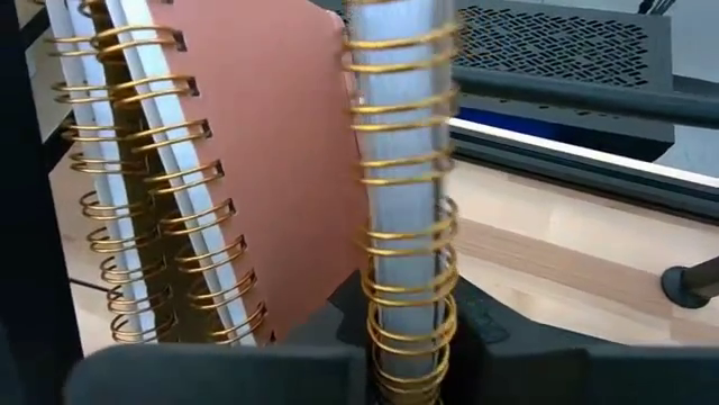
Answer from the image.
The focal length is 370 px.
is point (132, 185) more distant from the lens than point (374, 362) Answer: Yes
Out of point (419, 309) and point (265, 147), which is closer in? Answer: Point (419, 309)
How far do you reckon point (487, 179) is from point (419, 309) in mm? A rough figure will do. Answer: 265 mm
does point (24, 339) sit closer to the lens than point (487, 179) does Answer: Yes
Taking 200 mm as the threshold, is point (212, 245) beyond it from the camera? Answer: No
